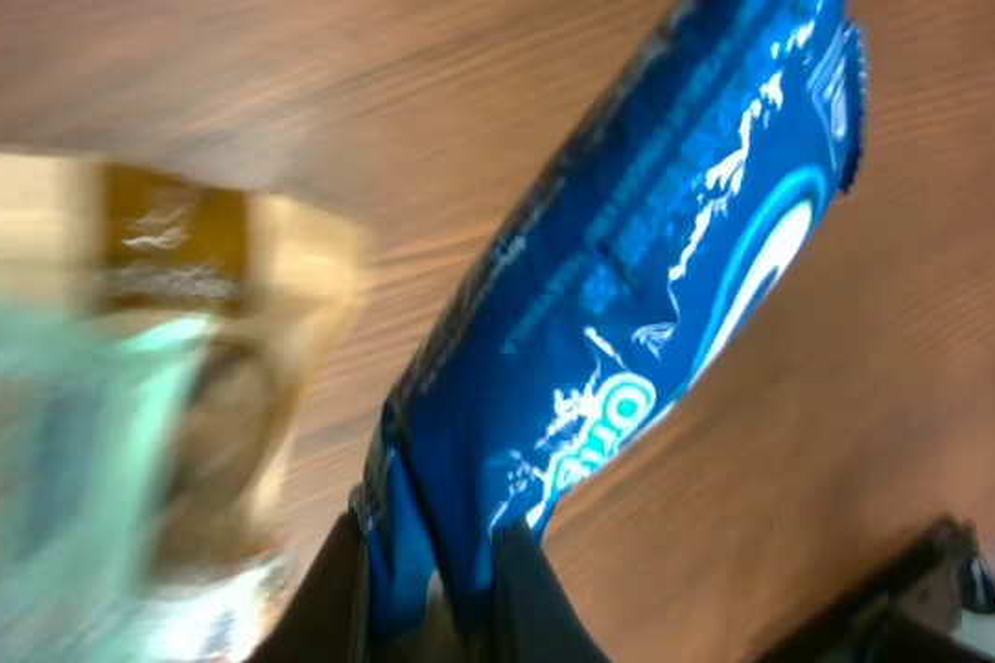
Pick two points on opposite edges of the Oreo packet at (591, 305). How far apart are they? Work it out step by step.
Physical span ~ 3.3 cm
Edge pixels: (499, 232), (692, 384)
Span in pixels = sqrt((692 - 499)**2 + (384 - 232)**2) = 246 px
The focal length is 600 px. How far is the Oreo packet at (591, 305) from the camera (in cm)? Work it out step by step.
Distance from the camera = focal length * physical span / span in pixels = 600 * 3.3 / 246 = 8.0 cm
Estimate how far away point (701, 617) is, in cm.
40.8
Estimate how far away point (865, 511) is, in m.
0.465
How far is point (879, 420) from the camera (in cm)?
46.2
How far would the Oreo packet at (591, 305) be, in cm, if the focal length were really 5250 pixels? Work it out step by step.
Distance from the camera = focal length * physical span / span in pixels = 5250 * 3.3 / 246 = 70.4 cm
